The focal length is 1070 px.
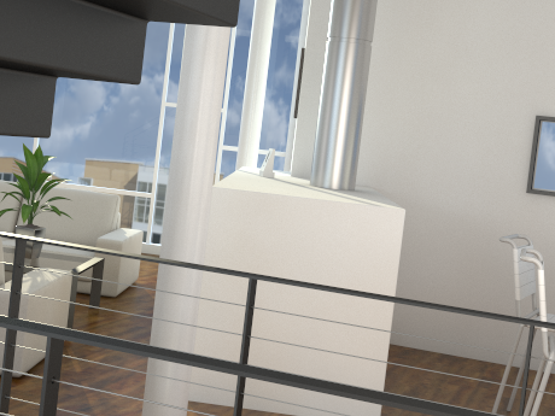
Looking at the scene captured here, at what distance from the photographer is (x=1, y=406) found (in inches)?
117

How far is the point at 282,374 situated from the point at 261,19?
600 centimetres

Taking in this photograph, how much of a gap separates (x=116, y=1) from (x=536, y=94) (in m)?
3.78

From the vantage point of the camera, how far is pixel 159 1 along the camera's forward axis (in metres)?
2.25

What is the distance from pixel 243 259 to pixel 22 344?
0.92 m

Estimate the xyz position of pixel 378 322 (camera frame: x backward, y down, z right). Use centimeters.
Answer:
(-417, 44, 38)

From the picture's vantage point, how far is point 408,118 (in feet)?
19.4

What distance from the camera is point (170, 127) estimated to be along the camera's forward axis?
8.57 meters

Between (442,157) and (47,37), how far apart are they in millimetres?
3860

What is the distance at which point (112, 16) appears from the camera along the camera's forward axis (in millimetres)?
2535

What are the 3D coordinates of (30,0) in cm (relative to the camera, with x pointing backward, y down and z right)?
(-217, -43, -51)

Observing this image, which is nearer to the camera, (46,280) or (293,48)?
(46,280)

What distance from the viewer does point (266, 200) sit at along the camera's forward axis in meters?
4.14

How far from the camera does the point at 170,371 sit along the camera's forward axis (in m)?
3.47

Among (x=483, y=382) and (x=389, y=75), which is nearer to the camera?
(x=483, y=382)

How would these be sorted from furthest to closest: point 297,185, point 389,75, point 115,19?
point 389,75 > point 297,185 > point 115,19

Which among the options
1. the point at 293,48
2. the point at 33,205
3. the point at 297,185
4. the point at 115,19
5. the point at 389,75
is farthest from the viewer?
the point at 293,48

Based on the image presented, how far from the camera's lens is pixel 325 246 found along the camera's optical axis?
4.15 meters

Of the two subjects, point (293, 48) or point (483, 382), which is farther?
point (293, 48)

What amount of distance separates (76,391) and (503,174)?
272 centimetres

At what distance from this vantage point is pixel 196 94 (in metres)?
3.41

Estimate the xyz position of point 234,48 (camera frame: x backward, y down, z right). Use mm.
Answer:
(-8523, -1275, -343)

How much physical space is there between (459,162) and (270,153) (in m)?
1.03
